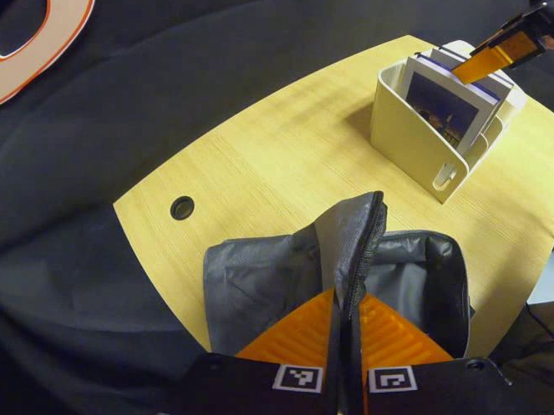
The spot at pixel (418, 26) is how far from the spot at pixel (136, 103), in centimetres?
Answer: Around 86 centimetres.
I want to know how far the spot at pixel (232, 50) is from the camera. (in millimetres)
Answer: Around 436 millimetres.
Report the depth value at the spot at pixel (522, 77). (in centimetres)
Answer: Looks like 66 centimetres.
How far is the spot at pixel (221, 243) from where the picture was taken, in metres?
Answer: About 0.46 metres.
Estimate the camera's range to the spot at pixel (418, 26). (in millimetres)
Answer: It's about 591 millimetres away.
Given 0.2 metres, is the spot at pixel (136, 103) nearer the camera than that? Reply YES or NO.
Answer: NO.
